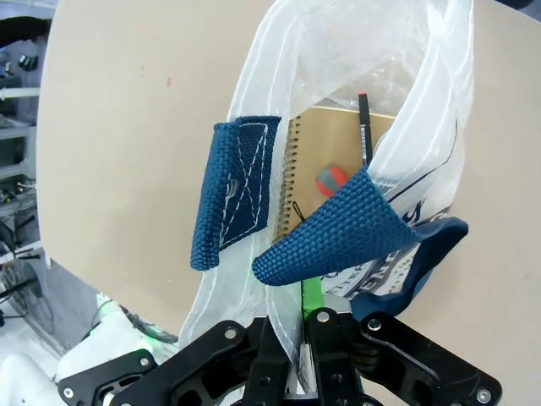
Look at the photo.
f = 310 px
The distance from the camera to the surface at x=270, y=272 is 9.3 cm.
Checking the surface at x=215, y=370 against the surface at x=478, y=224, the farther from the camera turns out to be the surface at x=478, y=224.
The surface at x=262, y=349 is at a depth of 8.9 cm.
